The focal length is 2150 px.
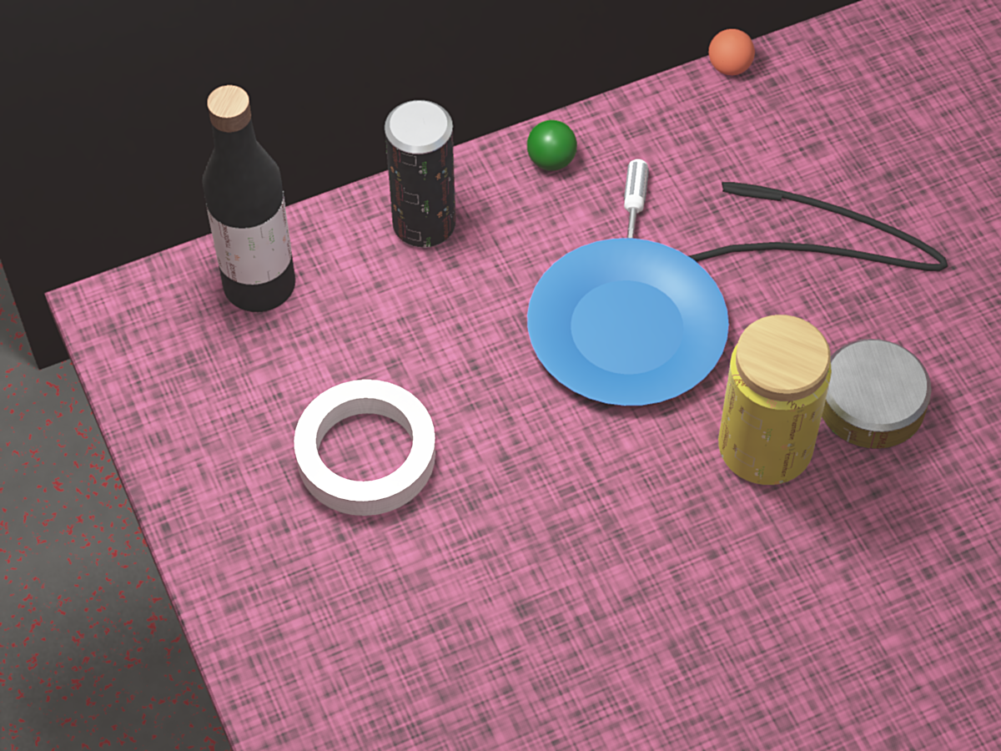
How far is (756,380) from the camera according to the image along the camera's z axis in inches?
61.23

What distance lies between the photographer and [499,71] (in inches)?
93.50

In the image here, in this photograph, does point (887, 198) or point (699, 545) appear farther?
point (887, 198)

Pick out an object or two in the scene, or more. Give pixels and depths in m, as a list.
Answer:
- can [421, 173]: 1.697 m
- bottle [246, 209]: 1.636 m

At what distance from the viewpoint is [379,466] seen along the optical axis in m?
1.676

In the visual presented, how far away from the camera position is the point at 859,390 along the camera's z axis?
1670 mm

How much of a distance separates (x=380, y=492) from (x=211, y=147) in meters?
0.744

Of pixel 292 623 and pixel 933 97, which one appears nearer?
pixel 292 623

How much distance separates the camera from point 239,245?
1675 mm

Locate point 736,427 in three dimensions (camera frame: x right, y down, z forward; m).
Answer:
(0.177, 0.039, 1.616)

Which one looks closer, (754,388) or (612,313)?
(754,388)

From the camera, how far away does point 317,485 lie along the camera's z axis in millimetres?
1639

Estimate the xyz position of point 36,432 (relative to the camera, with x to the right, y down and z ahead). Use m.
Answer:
(-0.519, 0.064, 2.406)

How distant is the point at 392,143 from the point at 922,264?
0.448 metres

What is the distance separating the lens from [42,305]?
2359mm

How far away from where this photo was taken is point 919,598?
63.50 inches

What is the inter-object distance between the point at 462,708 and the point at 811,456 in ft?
1.103

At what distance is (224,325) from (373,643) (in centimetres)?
31.1
